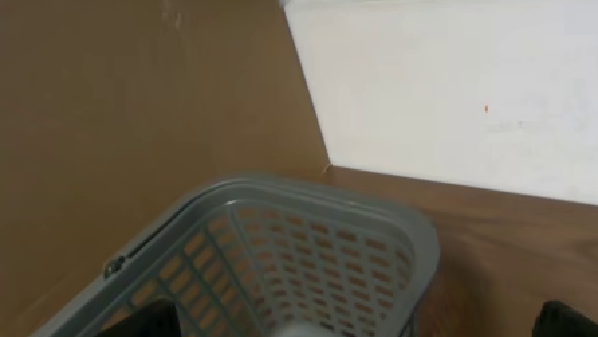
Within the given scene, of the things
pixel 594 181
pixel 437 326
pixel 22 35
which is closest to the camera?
pixel 22 35

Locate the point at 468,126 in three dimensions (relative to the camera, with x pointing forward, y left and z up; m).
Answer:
(0.713, -0.290, 0.071)

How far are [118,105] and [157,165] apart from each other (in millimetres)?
97

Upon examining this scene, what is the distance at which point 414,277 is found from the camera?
0.323 m

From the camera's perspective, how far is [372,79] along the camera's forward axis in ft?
2.537

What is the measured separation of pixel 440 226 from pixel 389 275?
333 millimetres

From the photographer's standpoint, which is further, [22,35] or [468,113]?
[468,113]

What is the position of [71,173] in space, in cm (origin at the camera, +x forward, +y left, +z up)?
(53.6, 25.9, -0.6)

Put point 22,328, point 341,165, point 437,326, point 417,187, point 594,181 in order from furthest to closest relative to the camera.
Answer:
point 341,165, point 417,187, point 594,181, point 437,326, point 22,328

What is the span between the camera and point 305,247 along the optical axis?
51.3 cm

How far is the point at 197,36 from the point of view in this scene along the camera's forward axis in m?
0.644

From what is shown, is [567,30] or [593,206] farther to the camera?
[593,206]

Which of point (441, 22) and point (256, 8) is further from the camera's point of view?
point (256, 8)

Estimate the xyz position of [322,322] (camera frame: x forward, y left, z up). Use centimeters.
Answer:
(57.9, -3.3, -20.5)

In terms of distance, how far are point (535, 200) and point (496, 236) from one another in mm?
108

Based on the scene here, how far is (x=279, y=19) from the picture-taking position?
2.542 ft

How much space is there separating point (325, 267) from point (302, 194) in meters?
0.105

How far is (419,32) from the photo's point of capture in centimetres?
66.9

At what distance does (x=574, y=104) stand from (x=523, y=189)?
190mm

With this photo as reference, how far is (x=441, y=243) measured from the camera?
0.699m

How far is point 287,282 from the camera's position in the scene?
571 mm

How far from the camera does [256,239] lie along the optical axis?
0.538 meters

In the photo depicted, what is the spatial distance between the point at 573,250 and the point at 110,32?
27.44 inches
